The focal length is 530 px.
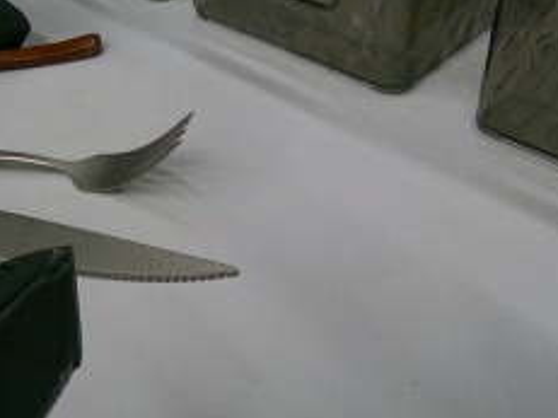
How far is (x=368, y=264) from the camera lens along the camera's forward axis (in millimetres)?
172

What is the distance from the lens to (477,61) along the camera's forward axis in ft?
0.820

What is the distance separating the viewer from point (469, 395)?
0.450 feet

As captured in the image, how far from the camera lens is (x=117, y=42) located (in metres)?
0.301

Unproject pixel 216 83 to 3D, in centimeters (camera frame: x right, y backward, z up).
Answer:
(-3.1, -25.9, 6.1)

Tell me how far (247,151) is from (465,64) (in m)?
0.114

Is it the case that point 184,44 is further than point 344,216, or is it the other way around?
point 184,44

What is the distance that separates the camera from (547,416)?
131mm

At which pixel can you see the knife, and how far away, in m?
(6, 235), 0.195 m

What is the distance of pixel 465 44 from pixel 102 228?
7.42 inches

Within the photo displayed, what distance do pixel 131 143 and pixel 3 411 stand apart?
17.8 cm

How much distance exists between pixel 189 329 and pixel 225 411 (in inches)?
1.17

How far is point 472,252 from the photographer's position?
0.170m

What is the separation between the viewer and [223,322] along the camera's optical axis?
16.1 cm

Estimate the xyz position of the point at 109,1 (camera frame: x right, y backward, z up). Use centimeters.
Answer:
(-11.0, -34.4, 13.5)

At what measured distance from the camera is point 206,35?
0.297 m

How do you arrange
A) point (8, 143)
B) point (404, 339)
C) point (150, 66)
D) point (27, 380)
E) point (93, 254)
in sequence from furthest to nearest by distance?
1. point (150, 66)
2. point (8, 143)
3. point (93, 254)
4. point (404, 339)
5. point (27, 380)

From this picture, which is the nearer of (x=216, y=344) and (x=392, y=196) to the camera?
(x=216, y=344)
